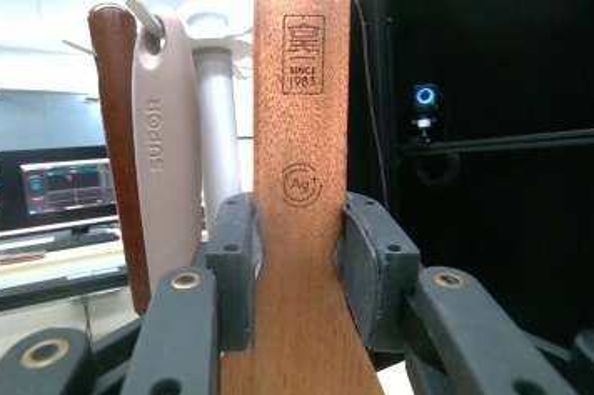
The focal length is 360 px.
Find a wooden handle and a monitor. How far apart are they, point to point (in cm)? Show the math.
Wooden handle: pixel (112, 22), depth ≈ 12.5 cm
Monitor: pixel (50, 195), depth ≈ 152.0 cm
Offset in the image plane ≈ 85.0 cm
Depth offset = 152.0 - 12.5 = 139.5 cm
Straight-line distance = √(offset in the image plane² + depth offset²) = √(85.0² + 139.5²) = 163.4 cm
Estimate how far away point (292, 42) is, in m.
0.096
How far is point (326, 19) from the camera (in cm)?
9.5
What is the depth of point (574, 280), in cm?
99.8
